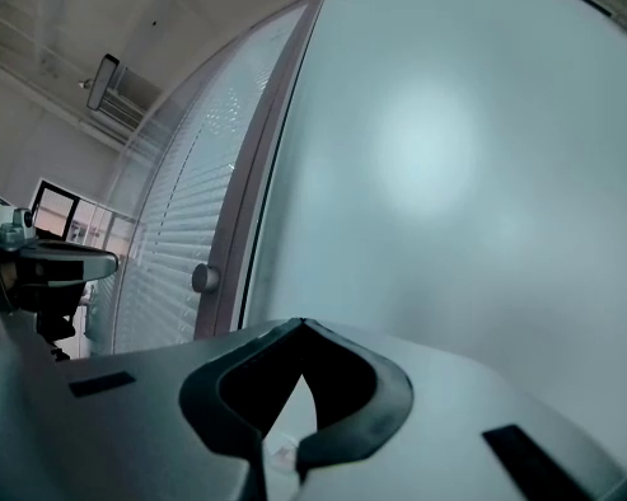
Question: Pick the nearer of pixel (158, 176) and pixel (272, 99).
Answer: Pixel (272, 99)

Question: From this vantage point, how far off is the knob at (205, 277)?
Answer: About 17.9 centimeters

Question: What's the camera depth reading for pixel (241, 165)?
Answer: About 21.5 centimeters

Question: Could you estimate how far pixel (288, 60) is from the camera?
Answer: About 25.4 centimeters

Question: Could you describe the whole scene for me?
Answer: This is a wide-angle, distorted view of an indoor room, with dark gripper jaws and a pale gripper body along the bottom. A large, smooth, pale blue-green surface with a soft bright glare fills the right side, next to a brownish-grey frame and white slatted blinds. On the left there is some dark and silver equipment, with a window and a ceiling light fixture further back.

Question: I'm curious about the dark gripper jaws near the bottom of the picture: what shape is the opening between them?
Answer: The opening is roughly diamond- or teardrop-shaped, coming to a point at the top.

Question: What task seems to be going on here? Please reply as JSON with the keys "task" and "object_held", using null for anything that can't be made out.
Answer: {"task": null, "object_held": null}

